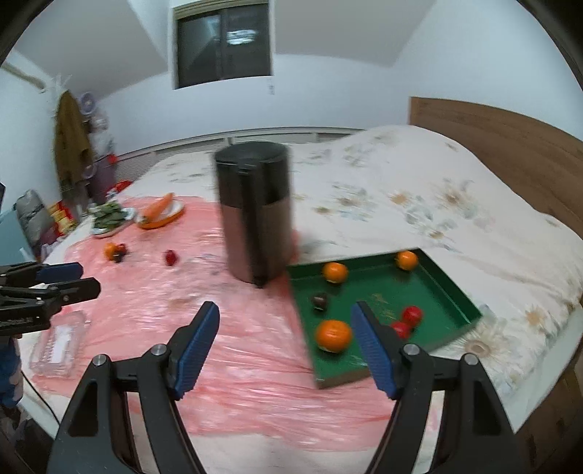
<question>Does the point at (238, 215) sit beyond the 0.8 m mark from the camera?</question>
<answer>Nope.</answer>
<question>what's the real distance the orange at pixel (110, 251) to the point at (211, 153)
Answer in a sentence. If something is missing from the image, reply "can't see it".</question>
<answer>It's about 1.130 m.</answer>
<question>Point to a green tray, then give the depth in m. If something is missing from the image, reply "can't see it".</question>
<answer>(455, 291), 0.320 m</answer>
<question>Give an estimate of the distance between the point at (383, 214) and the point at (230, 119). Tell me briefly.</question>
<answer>Around 1.781 m, point to point.</answer>
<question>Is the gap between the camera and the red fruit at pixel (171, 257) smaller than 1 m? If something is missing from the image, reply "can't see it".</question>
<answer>Yep.</answer>
